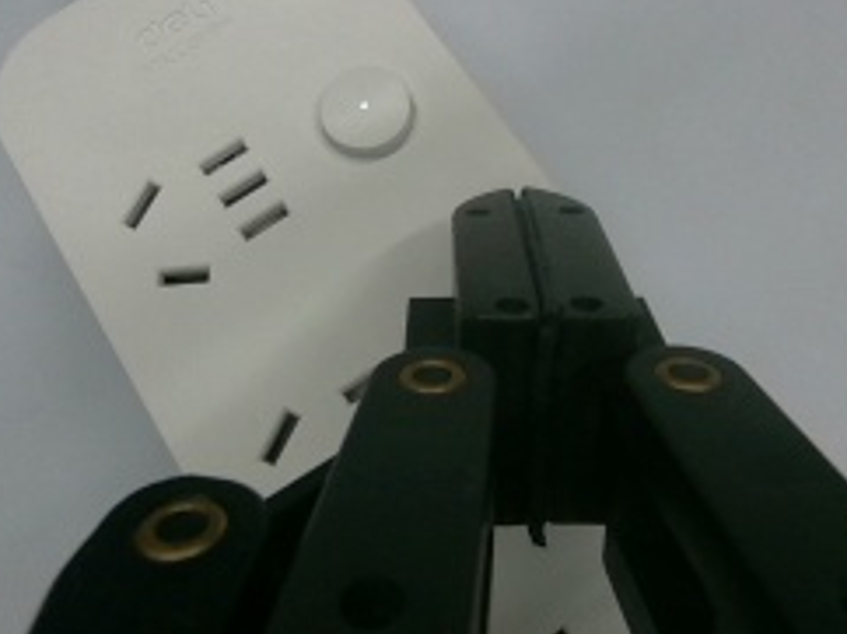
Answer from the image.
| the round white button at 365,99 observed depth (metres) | 0.119 |
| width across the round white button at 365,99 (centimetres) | 1.4 |
